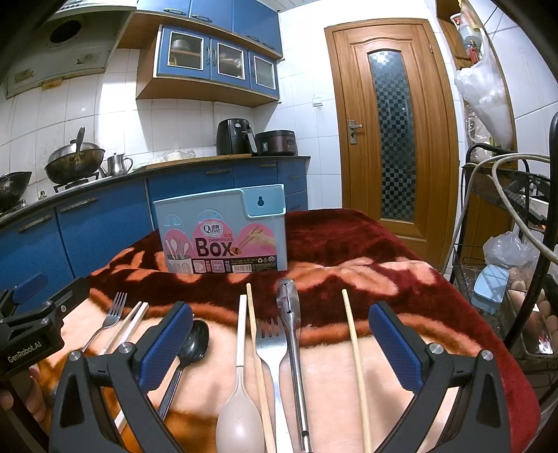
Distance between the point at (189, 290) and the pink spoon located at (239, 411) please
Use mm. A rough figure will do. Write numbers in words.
one hundred seventy millimetres
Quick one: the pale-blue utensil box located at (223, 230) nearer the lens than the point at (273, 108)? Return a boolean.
true
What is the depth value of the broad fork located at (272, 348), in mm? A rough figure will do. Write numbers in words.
one hundred forty-five millimetres
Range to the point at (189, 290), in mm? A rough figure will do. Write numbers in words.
two hundred thirty-seven millimetres
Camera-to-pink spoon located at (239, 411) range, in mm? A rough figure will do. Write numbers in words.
ninety-seven millimetres
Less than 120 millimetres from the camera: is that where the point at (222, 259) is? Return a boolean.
false
